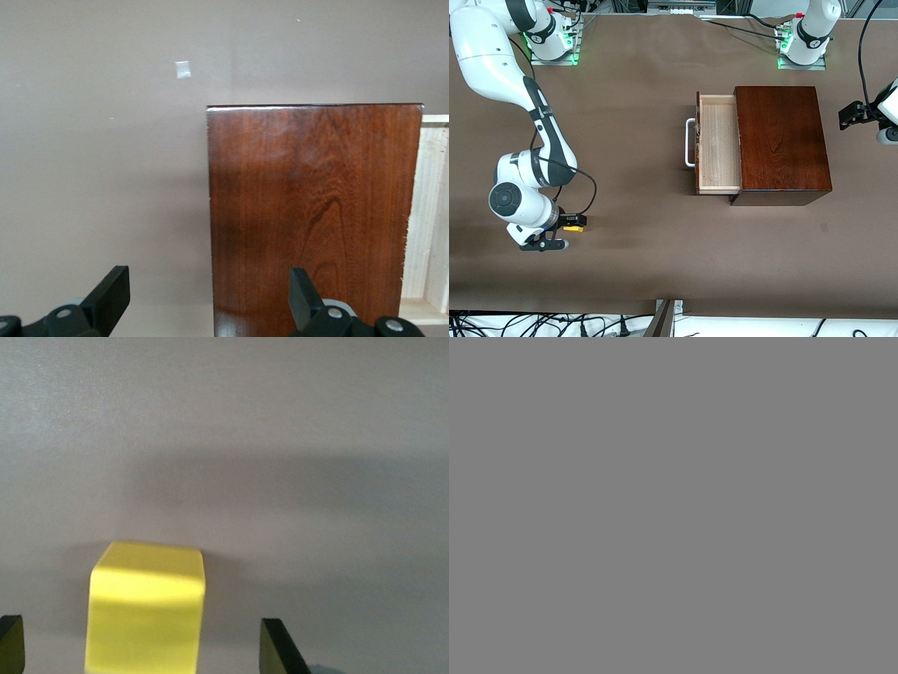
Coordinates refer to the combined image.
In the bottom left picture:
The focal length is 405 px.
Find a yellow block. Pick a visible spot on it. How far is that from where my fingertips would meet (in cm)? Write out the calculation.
Where the fingertips would meet: at (145, 628), depth ≈ 16.4 cm
Yellow block: at (146, 614), depth ≈ 16.9 cm
Forward = object depth - fingertip depth = 16.9 - 16.4 = 0.5 cm
Right of the fingertips ≈ 0.0 cm
Down from the fingertips ≈ -0.4 cm
Straight-line distance = sqrt(forward^2 + right^2 + down^2) = sqrt(0.5^2 + 0.0^2 + (-0.4)^2) = 0.6 cm
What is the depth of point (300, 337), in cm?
20.5
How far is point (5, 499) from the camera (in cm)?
22.1
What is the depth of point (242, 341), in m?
0.207
